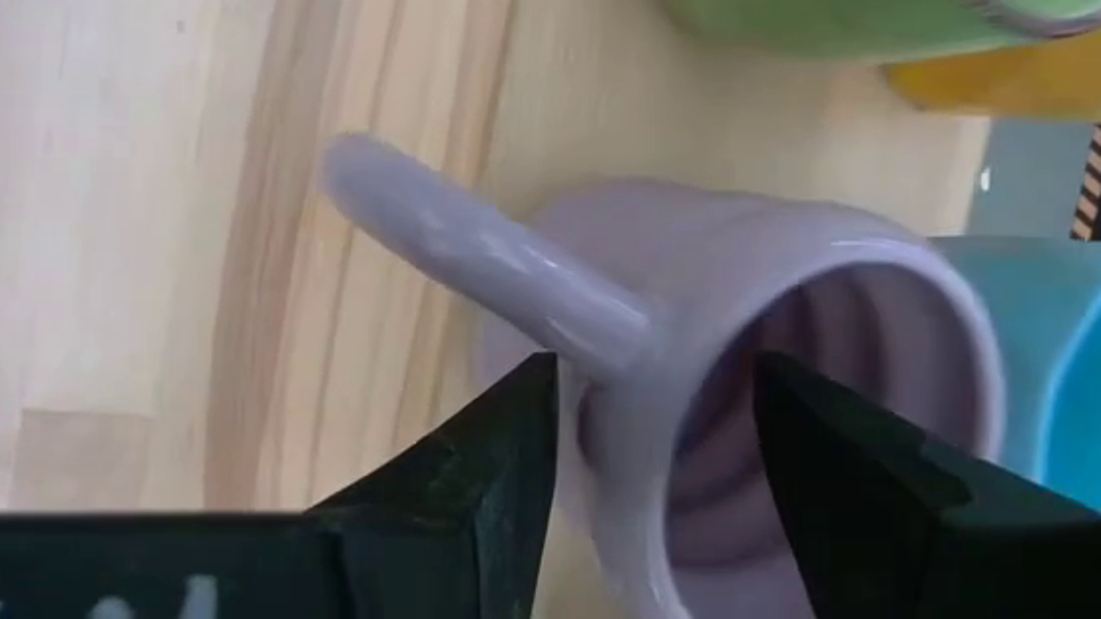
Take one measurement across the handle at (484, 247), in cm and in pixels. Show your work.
Actual span ~ 1.4 cm
Edge pixels: (457, 292), (504, 215)
Apparent span = sqrt((504 - 457)**2 + (292 - 215)**2) = 90 px
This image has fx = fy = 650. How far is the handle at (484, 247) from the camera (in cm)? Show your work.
Depth = focal length * actual span / apparent span = 650 * 1.4 / 90 = 10.1 cm
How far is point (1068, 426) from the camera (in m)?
0.20
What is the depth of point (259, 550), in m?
0.04
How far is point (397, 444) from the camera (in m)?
0.33
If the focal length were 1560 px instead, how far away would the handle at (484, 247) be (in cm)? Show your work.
Depth = focal length * actual span / apparent span = 1560 * 1.4 / 90 = 24.3 cm
